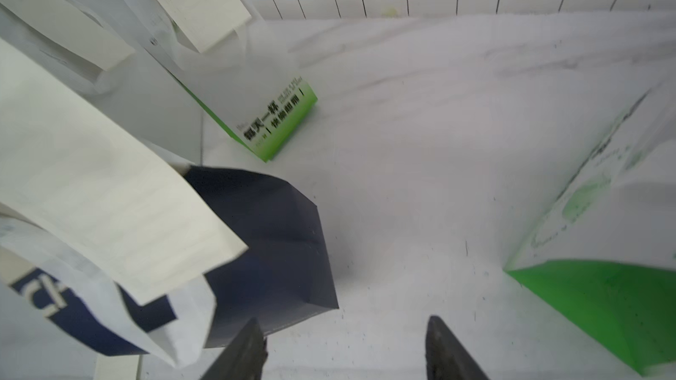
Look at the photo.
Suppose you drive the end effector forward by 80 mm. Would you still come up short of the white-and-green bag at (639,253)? No.
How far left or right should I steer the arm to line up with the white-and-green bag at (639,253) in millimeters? 133 right
